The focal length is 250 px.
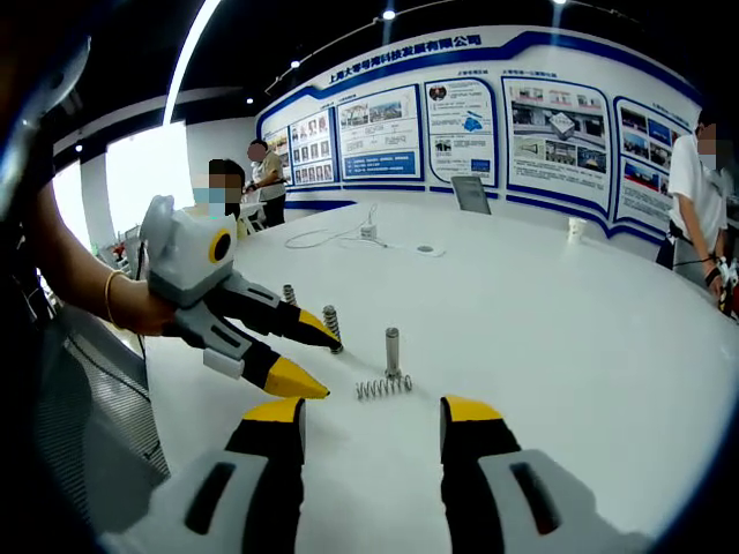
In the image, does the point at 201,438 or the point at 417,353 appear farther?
the point at 417,353

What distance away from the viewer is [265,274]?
0.495 m

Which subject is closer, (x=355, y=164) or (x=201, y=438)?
(x=201, y=438)

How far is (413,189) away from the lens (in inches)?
94.35

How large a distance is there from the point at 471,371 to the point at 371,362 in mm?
108

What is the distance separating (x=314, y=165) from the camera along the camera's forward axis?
3.190 metres

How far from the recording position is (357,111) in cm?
234.0

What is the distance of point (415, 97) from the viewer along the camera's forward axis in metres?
1.865

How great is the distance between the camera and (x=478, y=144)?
1.745m

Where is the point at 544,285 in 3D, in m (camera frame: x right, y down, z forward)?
(0.321, 0.001, 0.376)

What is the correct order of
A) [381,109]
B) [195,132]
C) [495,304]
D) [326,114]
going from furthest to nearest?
1. [195,132]
2. [326,114]
3. [381,109]
4. [495,304]

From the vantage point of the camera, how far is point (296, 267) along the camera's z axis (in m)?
0.519

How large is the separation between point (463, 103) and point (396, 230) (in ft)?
6.095

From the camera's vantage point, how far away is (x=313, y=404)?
20.4cm

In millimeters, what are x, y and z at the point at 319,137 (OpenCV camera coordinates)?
(-765, -2069, 2896)

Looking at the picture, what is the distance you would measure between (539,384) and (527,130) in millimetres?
2126

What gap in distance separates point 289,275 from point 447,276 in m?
0.314
